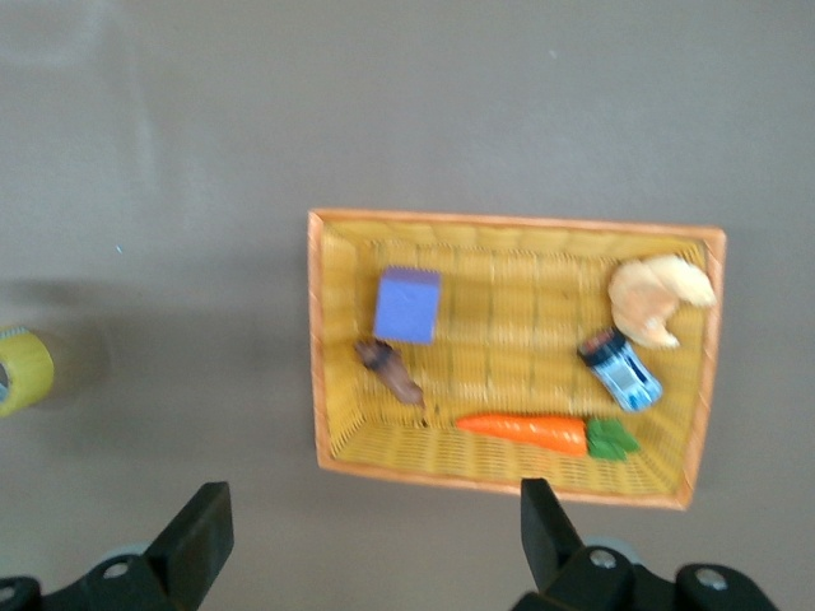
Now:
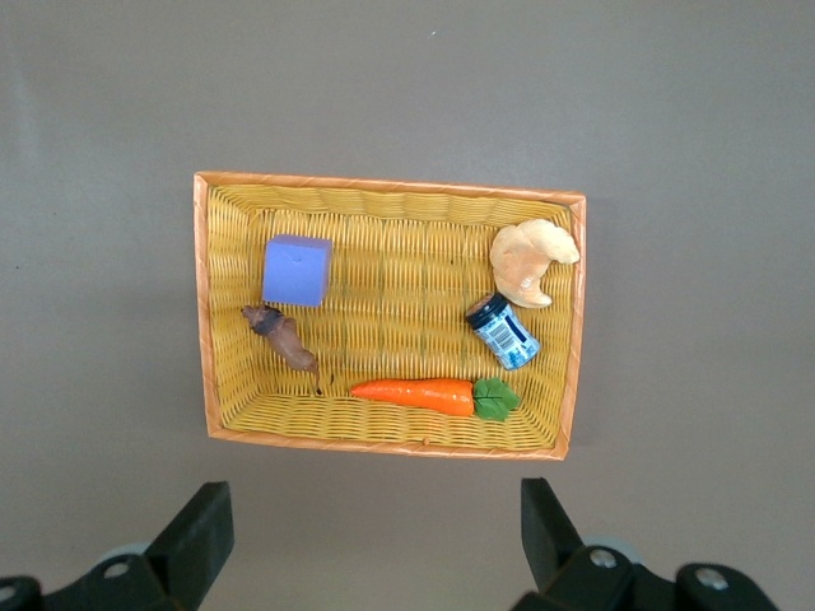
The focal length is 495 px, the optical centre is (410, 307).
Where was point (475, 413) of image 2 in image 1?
[588, 453]
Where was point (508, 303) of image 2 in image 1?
[628, 341]
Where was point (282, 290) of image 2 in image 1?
[393, 327]
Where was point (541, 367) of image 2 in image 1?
[664, 410]
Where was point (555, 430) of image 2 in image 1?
[677, 478]
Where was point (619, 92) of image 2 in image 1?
[765, 109]
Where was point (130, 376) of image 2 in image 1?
[241, 399]
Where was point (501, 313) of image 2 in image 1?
[620, 352]
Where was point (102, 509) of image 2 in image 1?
hidden
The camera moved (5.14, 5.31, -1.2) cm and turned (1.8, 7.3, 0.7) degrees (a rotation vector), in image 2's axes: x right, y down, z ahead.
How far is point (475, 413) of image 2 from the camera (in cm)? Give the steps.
Same point in image 1: (588, 453)
Lens distortion: small
Without the rotation = (588, 453) rotated by (-1.8, -7.3, -0.7) degrees = (523, 463)
Shift in y = 463 − 413 = 50 px
Pixels from centre = 463 − 307 = 156 px
Depth = (focal length × move down − pixels from centre × move ahead) / shift = (495 × 5.31 − 156 × (-1.2)) / 50 = (2628.45 − (-187.2)) / 50 = 2815.65 / 50 = 56.3 cm
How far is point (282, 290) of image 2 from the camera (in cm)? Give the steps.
Same point in image 1: (393, 327)
Lens distortion: small
Without the rotation = (393, 327) rotated by (-1.8, -7.3, -0.7) degrees = (329, 344)
Shift in y = 344 − 290 = 54 px
Pixels from centre = 344 − 307 = 37 px
Depth = (focal length × move down − pixels from centre × move ahead) / shift = (495 × 5.31 − 37 × (-1.2)) / 54 = (2628.45 − (-44.4)) / 54 = 2672.85 / 54 = 49.5 cm
